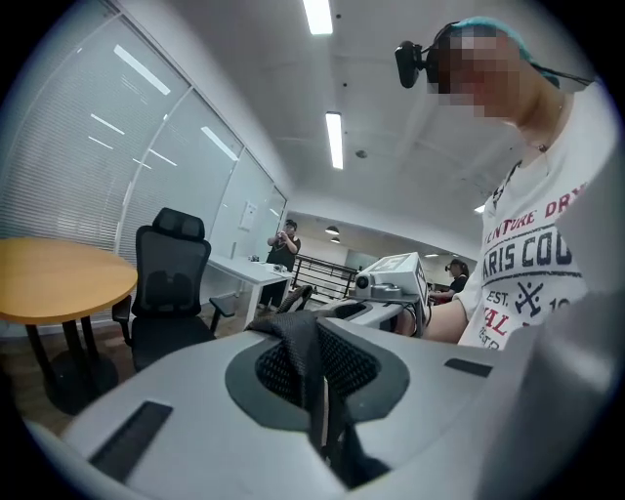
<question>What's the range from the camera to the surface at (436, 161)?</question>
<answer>about 2260 mm</answer>
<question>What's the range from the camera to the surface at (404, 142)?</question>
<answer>about 2175 mm</answer>
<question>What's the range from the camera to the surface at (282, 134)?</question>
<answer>about 2517 mm</answer>
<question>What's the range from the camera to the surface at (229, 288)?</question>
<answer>about 2317 mm</answer>
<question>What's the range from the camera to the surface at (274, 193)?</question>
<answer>about 3123 mm</answer>
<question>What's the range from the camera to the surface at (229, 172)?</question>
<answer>about 1708 mm</answer>
